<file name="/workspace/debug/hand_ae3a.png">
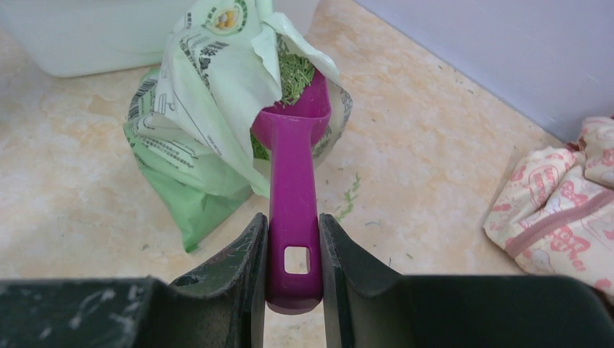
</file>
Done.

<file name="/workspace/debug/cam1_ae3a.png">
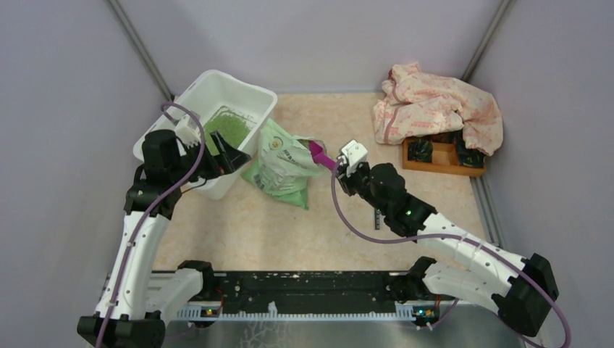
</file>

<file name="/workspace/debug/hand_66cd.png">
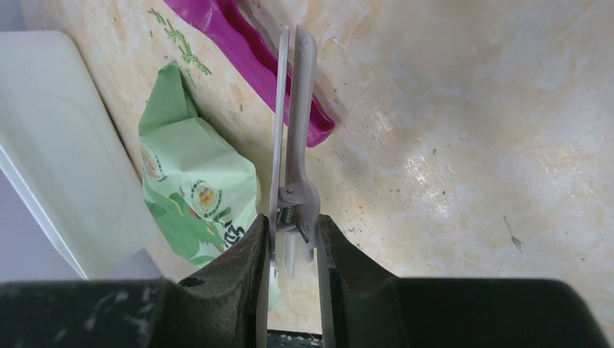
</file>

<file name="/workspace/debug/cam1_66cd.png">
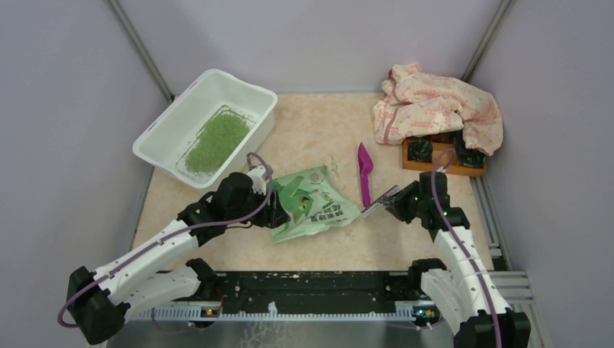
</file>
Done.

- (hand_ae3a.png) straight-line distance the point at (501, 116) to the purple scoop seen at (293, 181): 499 mm
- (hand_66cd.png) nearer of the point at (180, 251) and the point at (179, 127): the point at (179, 127)
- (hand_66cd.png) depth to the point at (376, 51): 184 mm
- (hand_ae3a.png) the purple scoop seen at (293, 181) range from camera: 152 mm
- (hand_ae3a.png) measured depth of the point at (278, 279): 117 mm
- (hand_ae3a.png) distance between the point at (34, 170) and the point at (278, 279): 378 mm
